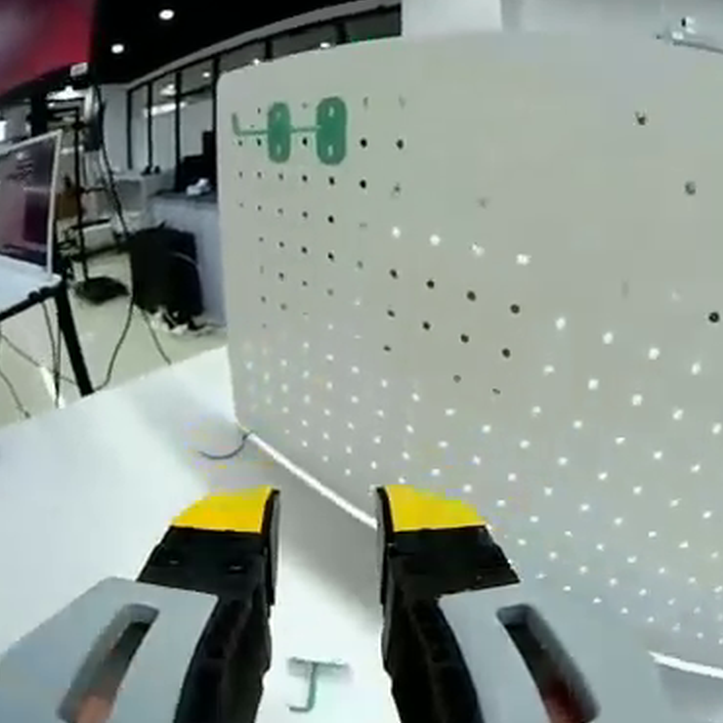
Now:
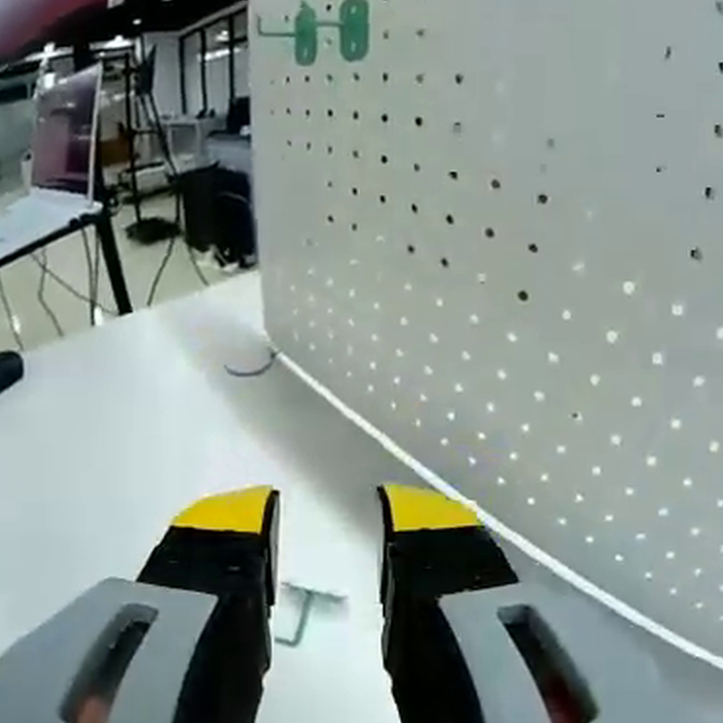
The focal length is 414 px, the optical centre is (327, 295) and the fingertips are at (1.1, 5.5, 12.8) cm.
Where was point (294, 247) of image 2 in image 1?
[267, 339]
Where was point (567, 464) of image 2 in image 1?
[541, 530]
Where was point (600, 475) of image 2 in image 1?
[572, 537]
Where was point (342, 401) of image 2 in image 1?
[320, 482]
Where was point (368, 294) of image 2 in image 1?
[345, 386]
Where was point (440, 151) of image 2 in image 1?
[416, 259]
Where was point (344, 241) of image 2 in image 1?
[320, 336]
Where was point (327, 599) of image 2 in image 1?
[330, 666]
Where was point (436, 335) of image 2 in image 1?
[412, 425]
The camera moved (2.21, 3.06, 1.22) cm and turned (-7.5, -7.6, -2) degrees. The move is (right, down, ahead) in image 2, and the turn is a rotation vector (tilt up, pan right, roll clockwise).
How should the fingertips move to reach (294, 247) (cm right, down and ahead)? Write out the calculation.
In image 1: (267, 339)
Lens distortion: small
Without the rotation = (267, 339) rotated by (7.5, 7.6, 2) degrees = (322, 283)
Parallax in y = 283 - 247 = 36 px
Pixels from centre = 283 - 295 = -12 px
Depth = (focal length × move down - pixels from centre × move ahead) / parallax = (414 × 3.06 - (-12) × 1.22) / 36 = (1266.84 - (-14.64)) / 36 = 1281.48 / 36 = 35.6 cm
Right of the camera = (x - centre x) × depth / focal length = (294 - 327) × 35.6 / 414 = -2.8 cm
Down from the camera = (y - centre y) × depth / focal length = (247 - 295) × 35.6 / 414 = -4.1 cm
From the fingertips = (right, down, depth) - fingertips = (-2.8, -4.1, 35.6) - (1.1, 5.5, 12.8) = (-3.9, -9.6, 22.8) cm
If I closed now, would that point be between the fingertips? no
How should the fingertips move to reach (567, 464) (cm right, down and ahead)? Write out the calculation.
In image 1: (541, 530)
Lens distortion: too large to triangulate
Depth ≈ 19.4 cm
Right of the camera ≈ 13.8 cm
Down from the camera ≈ 9.7 cm
From the fingertips = (right, down, depth) - fingertips = (13.8, 9.7, 19.4) - (1.1, 5.5, 12.8) = (12.7, 4.2, 6.6) cm
If I closed now, would that point be between the fingertips? no
